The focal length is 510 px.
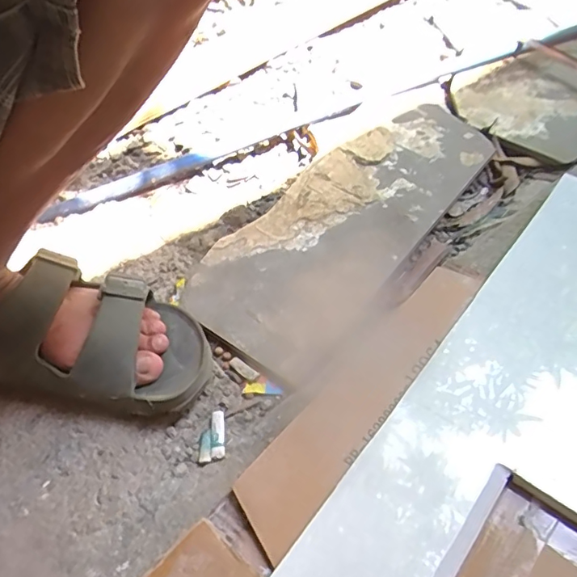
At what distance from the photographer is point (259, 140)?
738mm

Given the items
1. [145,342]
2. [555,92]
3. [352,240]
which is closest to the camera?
[145,342]

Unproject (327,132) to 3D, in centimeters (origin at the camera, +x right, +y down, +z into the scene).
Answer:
(8.7, -34.9, 112.9)

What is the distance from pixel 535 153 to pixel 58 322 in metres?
0.571

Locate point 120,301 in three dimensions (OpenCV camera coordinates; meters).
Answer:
(-0.144, 0.011, 0.431)

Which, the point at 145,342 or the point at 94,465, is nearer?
the point at 94,465

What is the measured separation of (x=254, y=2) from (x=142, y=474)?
982 mm

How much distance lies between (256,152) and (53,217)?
281 mm

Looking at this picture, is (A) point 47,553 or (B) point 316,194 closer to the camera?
(A) point 47,553

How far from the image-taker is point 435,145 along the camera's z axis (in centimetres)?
63.8

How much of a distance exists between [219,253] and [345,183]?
6.94 inches

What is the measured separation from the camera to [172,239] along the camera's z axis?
593mm

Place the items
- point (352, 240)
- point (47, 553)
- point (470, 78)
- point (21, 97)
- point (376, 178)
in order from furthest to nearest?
point (470, 78)
point (376, 178)
point (352, 240)
point (47, 553)
point (21, 97)

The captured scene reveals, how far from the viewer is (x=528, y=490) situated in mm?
348

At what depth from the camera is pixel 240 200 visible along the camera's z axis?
643mm

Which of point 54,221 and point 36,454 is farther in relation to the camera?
point 54,221

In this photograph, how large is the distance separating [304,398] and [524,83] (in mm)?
563

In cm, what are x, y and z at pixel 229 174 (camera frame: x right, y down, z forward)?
(-7.8, -15.2, 67.5)

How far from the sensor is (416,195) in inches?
22.95

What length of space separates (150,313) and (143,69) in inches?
9.15

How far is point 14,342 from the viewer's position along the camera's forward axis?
410 mm

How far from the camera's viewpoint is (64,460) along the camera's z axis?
0.410 m

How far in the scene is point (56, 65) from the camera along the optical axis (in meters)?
0.245
